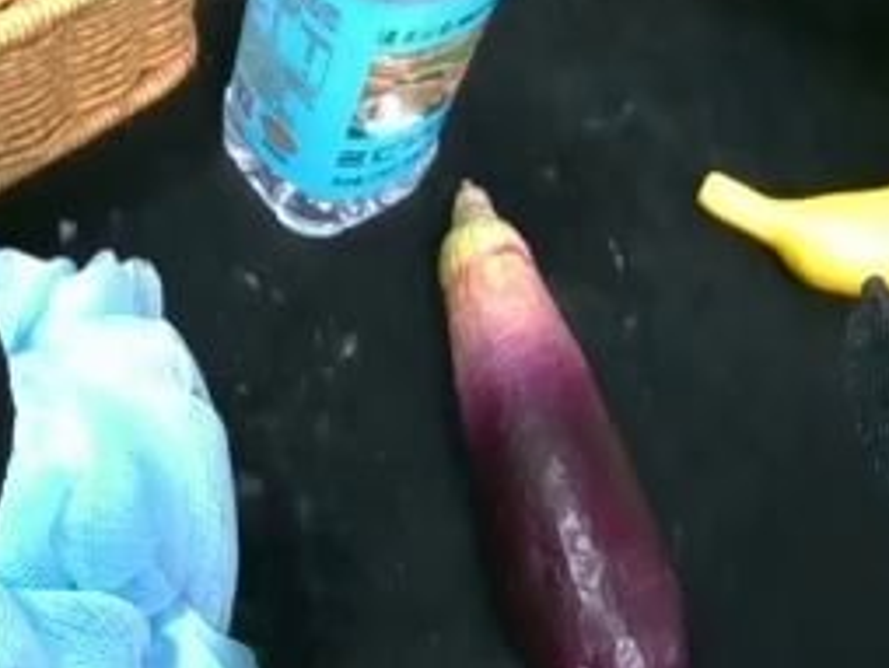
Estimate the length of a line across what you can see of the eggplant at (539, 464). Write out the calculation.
Actual size ~ 3.9 cm
Edges: (479, 486), (617, 436)
Size in the image = sqrt((617 - 479)**2 + (486 - 436)**2) = 147 px
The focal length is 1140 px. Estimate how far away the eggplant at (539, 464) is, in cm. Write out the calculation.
Distance = focal length * actual size / size in the image = 1140 * 3.9 / 147 = 30.2 cm
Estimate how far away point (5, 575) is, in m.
0.198
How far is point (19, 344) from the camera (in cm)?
22.7
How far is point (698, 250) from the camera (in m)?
0.381
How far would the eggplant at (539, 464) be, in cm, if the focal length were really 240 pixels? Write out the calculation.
Distance = focal length * actual size / size in the image = 240 * 3.9 / 147 = 6.4 cm
